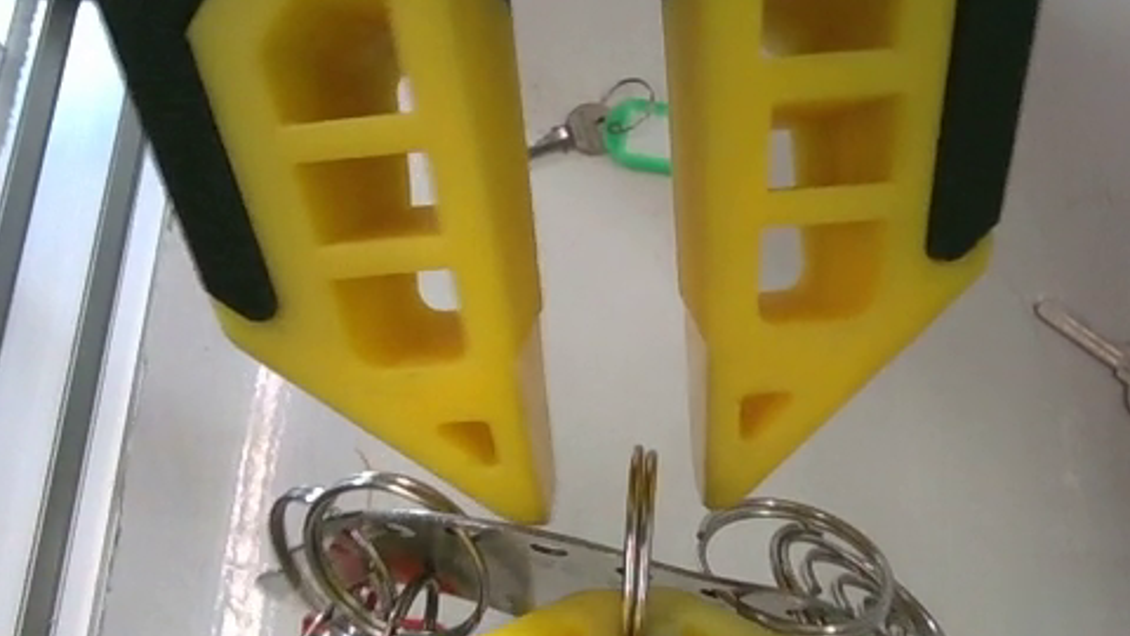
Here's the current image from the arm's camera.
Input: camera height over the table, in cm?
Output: 25.2cm
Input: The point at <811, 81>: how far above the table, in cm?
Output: 18.8cm
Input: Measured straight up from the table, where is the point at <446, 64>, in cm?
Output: 18.9cm
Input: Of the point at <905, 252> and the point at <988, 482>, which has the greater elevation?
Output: The point at <905, 252>
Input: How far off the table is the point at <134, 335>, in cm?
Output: 0.0cm
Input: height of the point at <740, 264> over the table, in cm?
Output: 17.7cm
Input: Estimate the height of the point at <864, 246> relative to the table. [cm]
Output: 17.6cm
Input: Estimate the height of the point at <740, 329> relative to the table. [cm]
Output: 17.2cm
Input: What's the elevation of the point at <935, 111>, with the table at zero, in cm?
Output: 18.6cm
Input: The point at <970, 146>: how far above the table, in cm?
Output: 18.4cm
